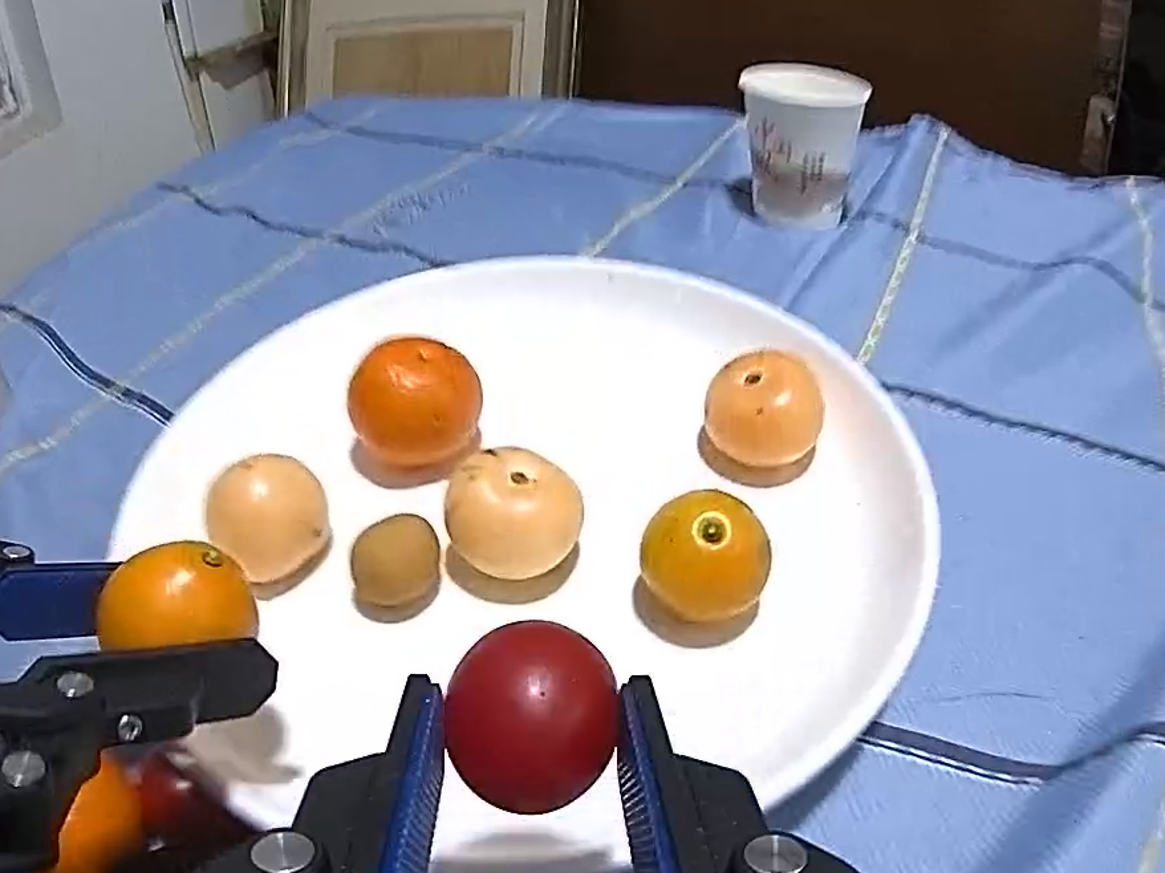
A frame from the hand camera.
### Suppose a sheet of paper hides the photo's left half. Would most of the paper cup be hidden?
no

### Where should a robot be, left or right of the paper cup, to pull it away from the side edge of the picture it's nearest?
left

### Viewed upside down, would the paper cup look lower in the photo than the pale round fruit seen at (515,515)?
yes

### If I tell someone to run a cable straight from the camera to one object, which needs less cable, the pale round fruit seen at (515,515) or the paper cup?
the pale round fruit

